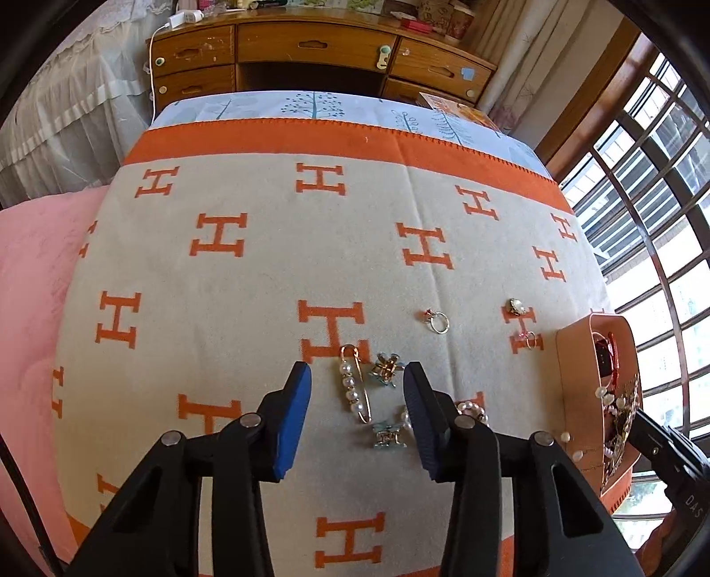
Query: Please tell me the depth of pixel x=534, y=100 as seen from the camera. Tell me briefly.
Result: From the lens, pixel x=534, y=100 is about 58.4 centimeters away.
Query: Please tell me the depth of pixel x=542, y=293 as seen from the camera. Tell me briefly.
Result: From the lens, pixel x=542, y=293 is about 24.1 centimeters away.
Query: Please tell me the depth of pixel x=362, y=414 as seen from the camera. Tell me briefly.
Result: From the lens, pixel x=362, y=414 is about 16.7 centimeters away.
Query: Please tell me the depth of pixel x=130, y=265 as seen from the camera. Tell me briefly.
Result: From the lens, pixel x=130, y=265 is about 17.2 centimeters away.
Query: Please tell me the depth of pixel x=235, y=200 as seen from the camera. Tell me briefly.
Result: From the lens, pixel x=235, y=200 is about 21.4 centimeters away.
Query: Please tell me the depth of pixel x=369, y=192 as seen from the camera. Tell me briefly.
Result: From the lens, pixel x=369, y=192 is about 24.3 centimeters away.
